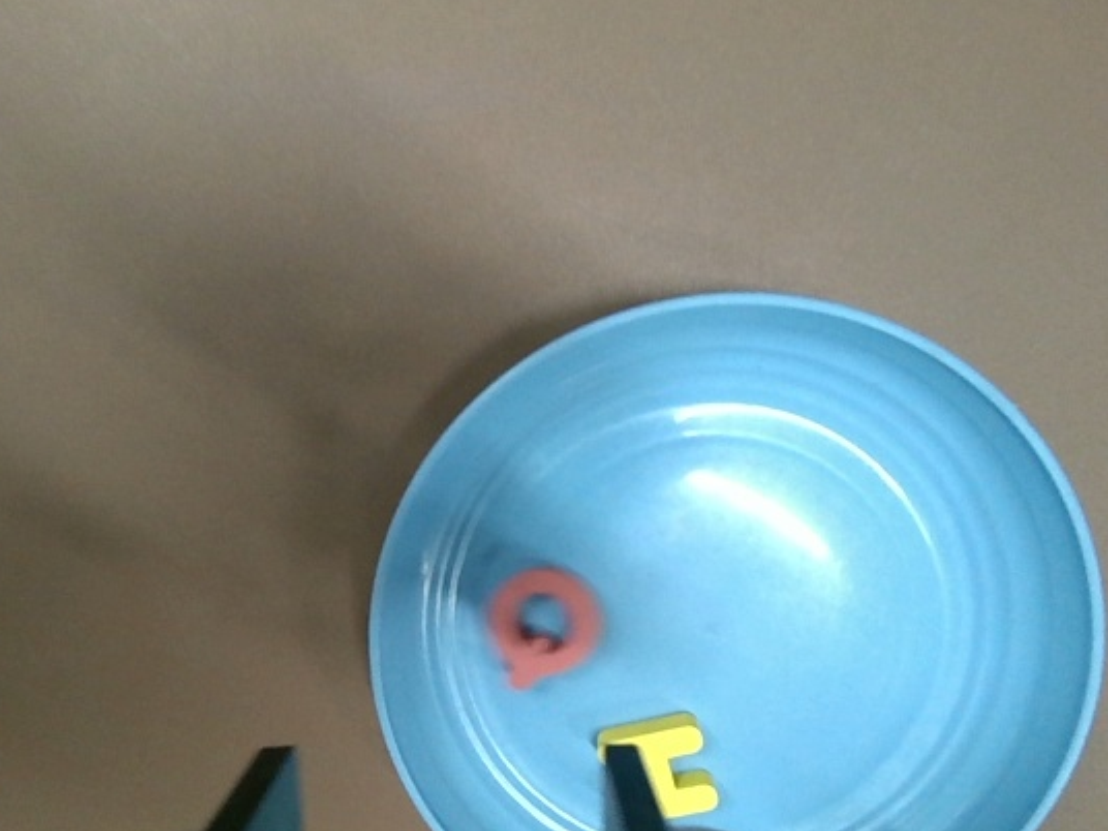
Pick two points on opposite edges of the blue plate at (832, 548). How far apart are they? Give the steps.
True span ≈ 19.6 cm
Edges: (370, 642), (1099, 579)
Span in the image = sqrt((1099 - 370)^2 + (642 - 579)^2) = 732 px
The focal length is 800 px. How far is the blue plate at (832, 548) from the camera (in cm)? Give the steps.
Depth = focal length * true span / span in the image = 800 * 19.6 / 732 = 21.4 cm
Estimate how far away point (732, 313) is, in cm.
20.6
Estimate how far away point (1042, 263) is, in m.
0.218
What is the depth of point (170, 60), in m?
0.227
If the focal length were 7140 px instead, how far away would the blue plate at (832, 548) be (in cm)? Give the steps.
Depth = focal length * true span / span in the image = 7140 * 19.6 / 732 = 191.2 cm
